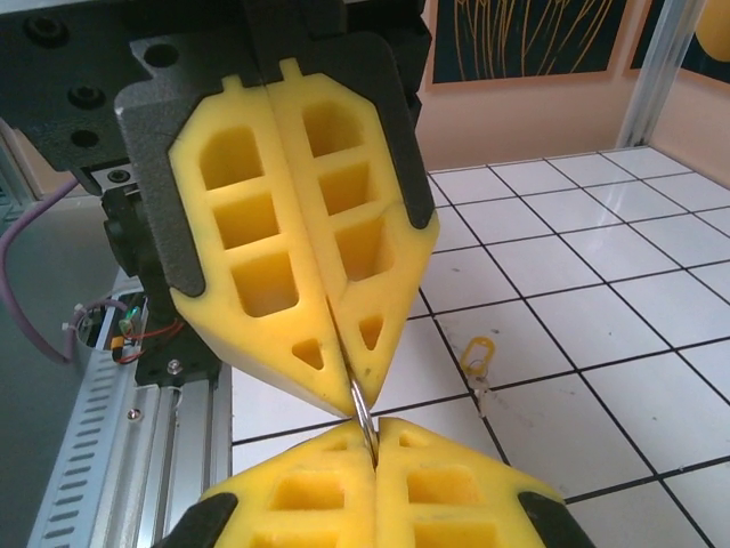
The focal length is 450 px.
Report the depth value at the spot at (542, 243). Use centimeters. Roughly 54.7 cm
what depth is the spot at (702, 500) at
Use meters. Roughly 0.306 m
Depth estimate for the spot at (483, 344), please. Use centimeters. Roughly 42.0 cm
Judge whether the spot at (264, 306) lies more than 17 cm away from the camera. No
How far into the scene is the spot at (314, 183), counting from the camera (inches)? Roughly 3.3 in
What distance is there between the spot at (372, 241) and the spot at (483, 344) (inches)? Roughly 13.9 in
